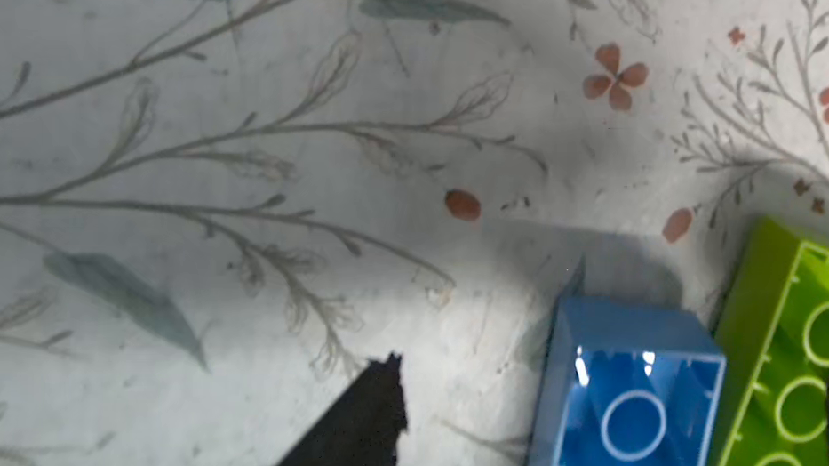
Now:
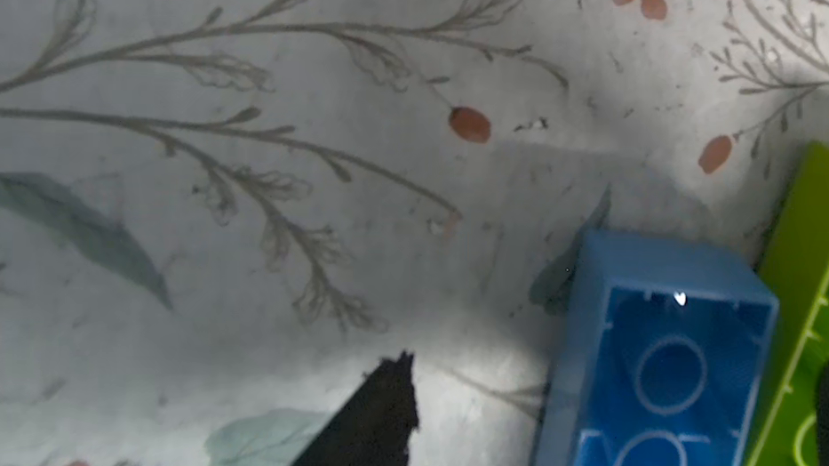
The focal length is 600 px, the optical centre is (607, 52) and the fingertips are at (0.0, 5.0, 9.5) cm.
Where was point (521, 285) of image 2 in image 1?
[507, 345]
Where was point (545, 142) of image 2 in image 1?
[527, 219]
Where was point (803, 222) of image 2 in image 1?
[751, 287]
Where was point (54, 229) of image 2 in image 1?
[112, 301]
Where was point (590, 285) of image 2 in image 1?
[564, 345]
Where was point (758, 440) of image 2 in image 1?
out of view
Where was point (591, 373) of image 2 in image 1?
[564, 423]
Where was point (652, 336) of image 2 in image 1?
[617, 391]
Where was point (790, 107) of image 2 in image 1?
[742, 182]
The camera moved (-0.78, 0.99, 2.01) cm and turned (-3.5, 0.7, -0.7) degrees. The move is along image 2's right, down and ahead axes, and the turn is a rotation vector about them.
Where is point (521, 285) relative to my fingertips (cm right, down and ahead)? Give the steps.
Same point in image 1: (507, 345)
Lens distortion: small
Corrected for the turn = (507, 345) rotated by (3.5, -0.7, 0.7) degrees = (499, 300)
Disparity in x = 499 - 521 = -22 px
Pixels from centre = 499 - 607 = -108 px
Depth = (focal length * move right - pixels from centre * move ahead) / disparity = (600 * (-0.78) - (-108) * 2.01) / (-22) = (-468 - (-217.08)) / (-22) = -250.92 / (-22) = 11.4 cm
Right of the camera: about -1.6 cm
Down from the camera: about 4.1 cm
From the fingertips = (right, down, depth) - fingertips = (-1.6, 4.1, 11.4) - (0.0, 5.0, 9.5) = (-1.6, -0.9, 1.9) cm
Would the fingertips close on that exact spot? no
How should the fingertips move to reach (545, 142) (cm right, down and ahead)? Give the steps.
Same point in image 1: (527, 219)
Lens distortion: small, but non-square pixels can throw off triangulation
Estimated depth: about 11.4 cm
Right of the camera = (x - centre x) * depth / focal length = (545 - 607) * 11.4 / 600 = -1.2 cm
Down from the camera = (y - centre y) * depth / focal length = (142 - 52) * 11.4 / 600 = 1.7 cm
From the fingertips = (right, down, depth) - fingertips = (-1.2, 1.7, 11.4) - (0.0, 5.0, 9.5) = (-1.2, -3.3, 1.9) cm
Would the fingertips close on that exact spot? no
